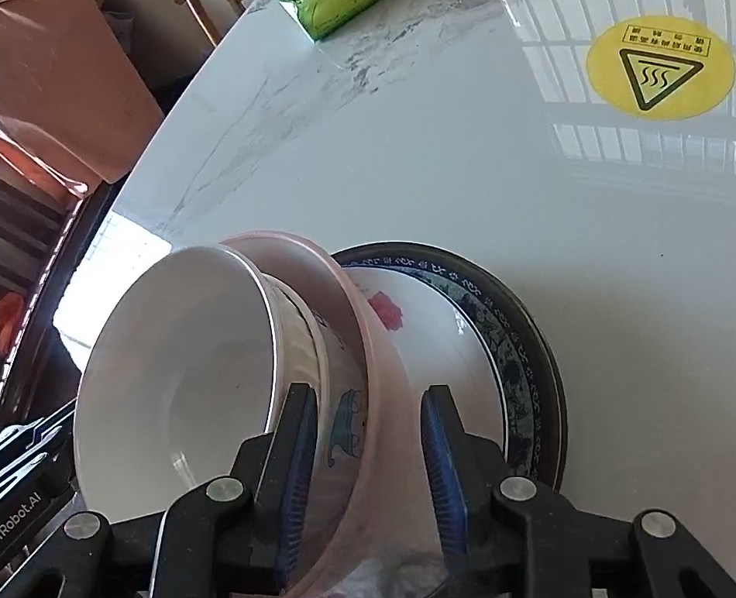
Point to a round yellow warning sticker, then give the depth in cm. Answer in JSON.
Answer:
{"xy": [661, 68], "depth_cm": 21.8}

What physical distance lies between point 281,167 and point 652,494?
341 millimetres

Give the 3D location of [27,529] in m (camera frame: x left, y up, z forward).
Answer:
(0.111, -0.078, 0.114)

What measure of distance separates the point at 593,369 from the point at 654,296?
0.141ft

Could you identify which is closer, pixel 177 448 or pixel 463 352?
pixel 177 448

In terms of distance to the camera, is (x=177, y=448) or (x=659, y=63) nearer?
(x=177, y=448)

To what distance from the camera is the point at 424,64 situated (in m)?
0.330

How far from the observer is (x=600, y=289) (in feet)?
0.654

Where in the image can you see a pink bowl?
(366, 308)

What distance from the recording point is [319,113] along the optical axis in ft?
1.239

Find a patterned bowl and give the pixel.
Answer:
(343,409)

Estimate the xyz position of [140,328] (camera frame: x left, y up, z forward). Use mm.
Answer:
(90, -13, 174)

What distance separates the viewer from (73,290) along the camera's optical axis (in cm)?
53.7

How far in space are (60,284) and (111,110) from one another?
887 mm

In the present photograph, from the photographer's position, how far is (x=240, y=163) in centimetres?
41.3

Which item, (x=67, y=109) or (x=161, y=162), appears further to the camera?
(x=67, y=109)

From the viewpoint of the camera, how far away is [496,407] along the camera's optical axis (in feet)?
0.577

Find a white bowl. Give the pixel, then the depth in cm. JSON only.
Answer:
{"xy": [180, 370], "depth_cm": 17.5}

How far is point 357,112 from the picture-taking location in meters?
0.349

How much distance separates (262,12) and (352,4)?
0.250 metres

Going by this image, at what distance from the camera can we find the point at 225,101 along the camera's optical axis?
0.497 metres
